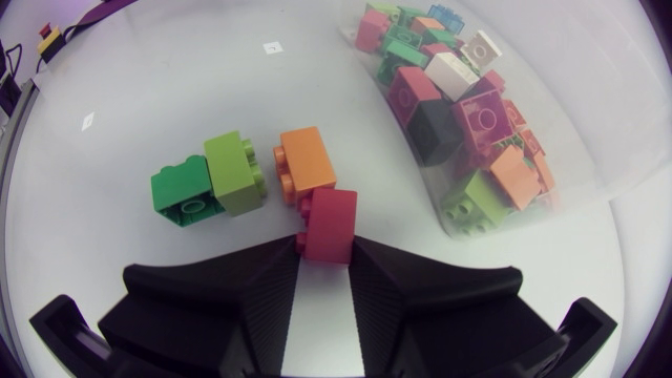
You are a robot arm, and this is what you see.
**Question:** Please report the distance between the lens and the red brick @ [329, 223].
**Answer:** Estimated at 10.1 centimetres.

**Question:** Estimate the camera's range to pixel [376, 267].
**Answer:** Looks like 6.2 centimetres.

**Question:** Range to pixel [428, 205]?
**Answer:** Approximately 14.1 centimetres.

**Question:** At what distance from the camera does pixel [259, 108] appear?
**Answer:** Pixel [259, 108] sits about 15.8 centimetres away.

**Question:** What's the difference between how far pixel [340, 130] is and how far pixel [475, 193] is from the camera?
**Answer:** 5.8 centimetres, approximately.

